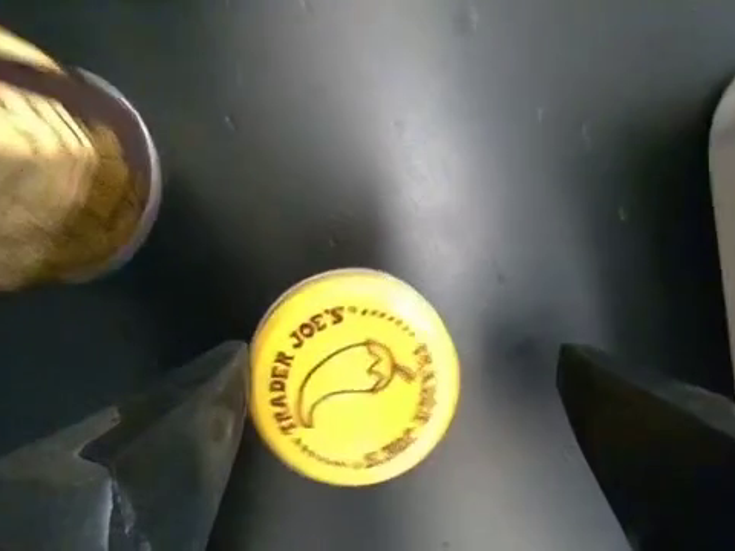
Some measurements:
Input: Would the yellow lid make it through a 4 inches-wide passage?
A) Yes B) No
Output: A
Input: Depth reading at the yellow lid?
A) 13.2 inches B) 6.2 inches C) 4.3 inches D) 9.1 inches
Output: C
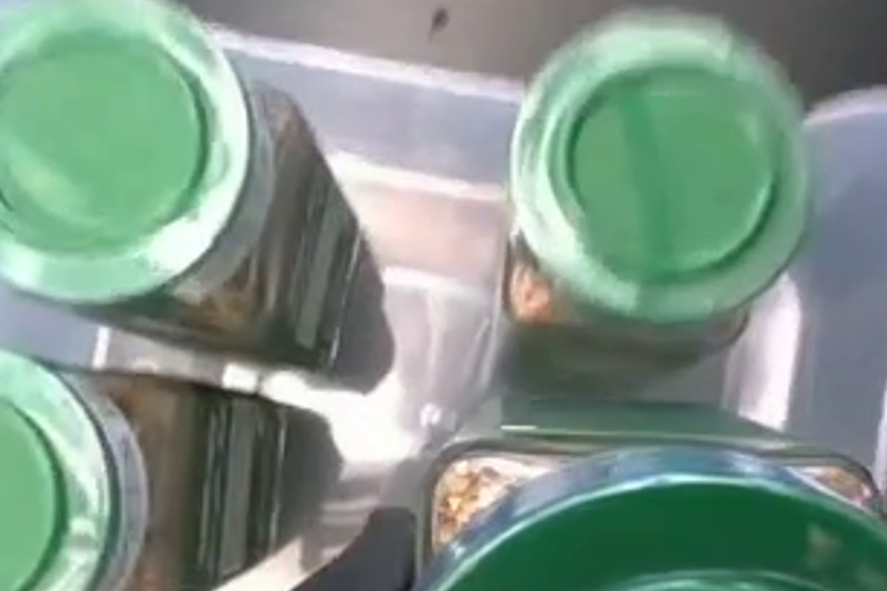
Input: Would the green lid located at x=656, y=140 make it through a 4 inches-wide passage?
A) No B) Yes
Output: B
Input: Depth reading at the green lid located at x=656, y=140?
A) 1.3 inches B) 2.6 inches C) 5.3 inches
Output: C
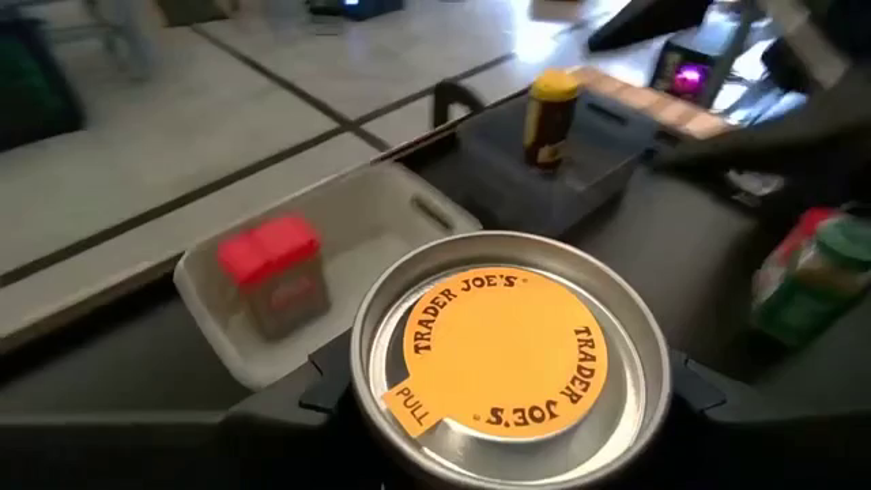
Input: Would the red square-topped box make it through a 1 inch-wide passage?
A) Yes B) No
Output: B
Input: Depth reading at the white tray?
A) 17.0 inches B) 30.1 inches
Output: A
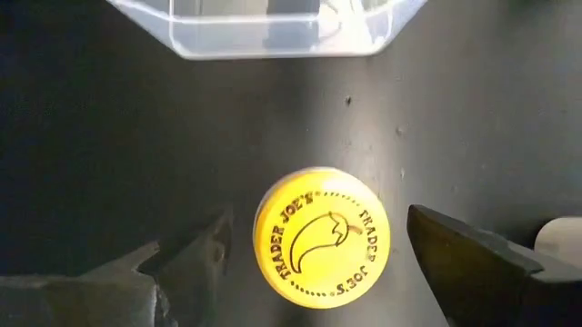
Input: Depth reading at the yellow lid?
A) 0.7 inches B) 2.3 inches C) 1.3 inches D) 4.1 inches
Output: D
